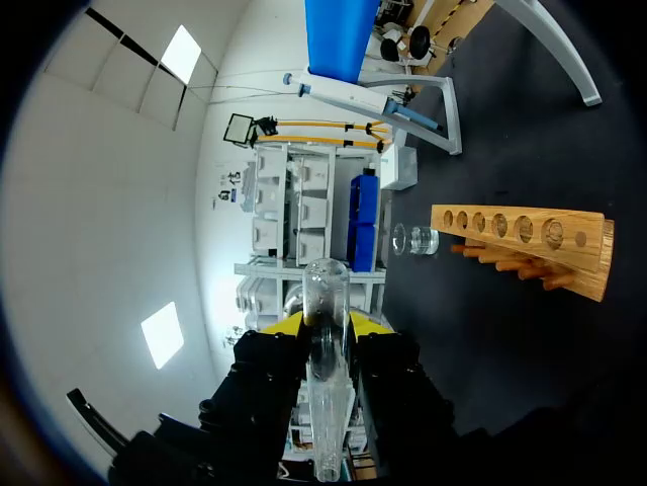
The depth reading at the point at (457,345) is 0.28 m.
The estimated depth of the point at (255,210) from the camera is 1.85 m.
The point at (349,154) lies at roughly 2.18 m from the camera.
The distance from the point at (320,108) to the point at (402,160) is 2.17 m.
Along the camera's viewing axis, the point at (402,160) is 0.50 m out.
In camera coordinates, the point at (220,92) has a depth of 2.15 m.
